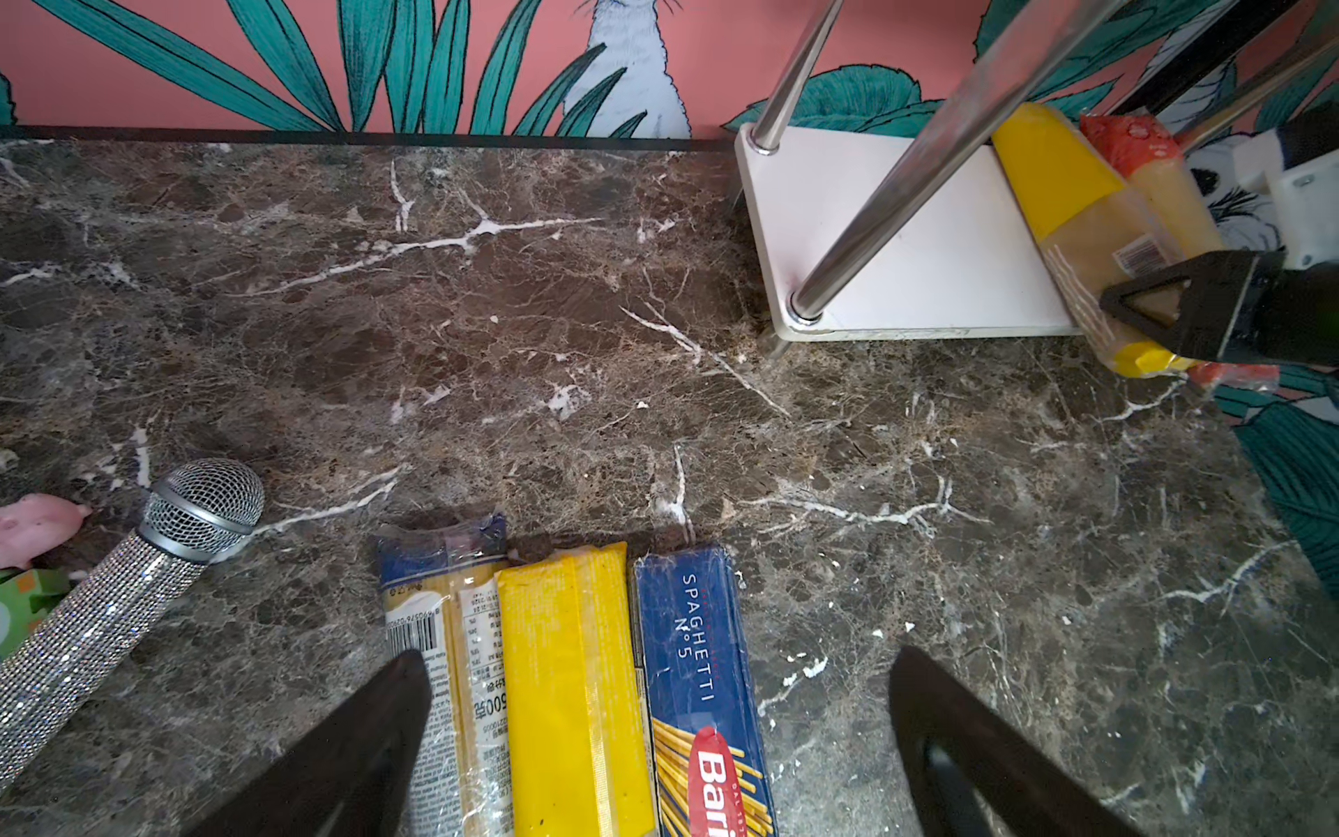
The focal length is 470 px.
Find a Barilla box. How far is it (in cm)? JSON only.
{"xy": [713, 794], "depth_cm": 26.7}
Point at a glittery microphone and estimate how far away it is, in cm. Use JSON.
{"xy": [202, 513], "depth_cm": 25.5}
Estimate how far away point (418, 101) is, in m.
0.43
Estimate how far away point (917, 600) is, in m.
0.37
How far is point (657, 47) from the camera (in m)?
0.43
